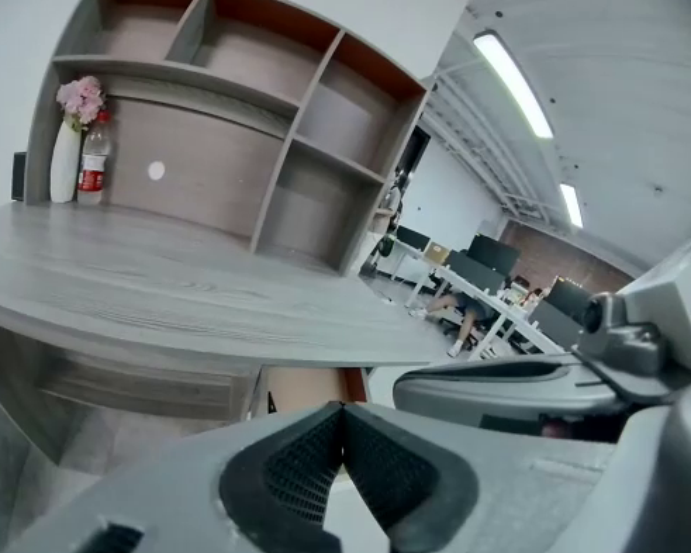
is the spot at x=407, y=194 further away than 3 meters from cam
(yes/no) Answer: yes
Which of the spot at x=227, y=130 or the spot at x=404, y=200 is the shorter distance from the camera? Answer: Going with the spot at x=227, y=130.
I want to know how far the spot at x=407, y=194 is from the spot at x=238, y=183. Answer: approx 3.81 meters
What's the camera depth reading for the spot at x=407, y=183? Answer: 3.72 meters or so.
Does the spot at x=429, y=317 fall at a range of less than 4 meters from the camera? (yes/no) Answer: yes
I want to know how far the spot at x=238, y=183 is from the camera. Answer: I'd say 0.50 meters.
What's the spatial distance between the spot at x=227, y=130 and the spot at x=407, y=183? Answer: Straight line: 3.82 meters.
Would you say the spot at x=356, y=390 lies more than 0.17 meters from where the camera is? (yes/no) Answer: yes
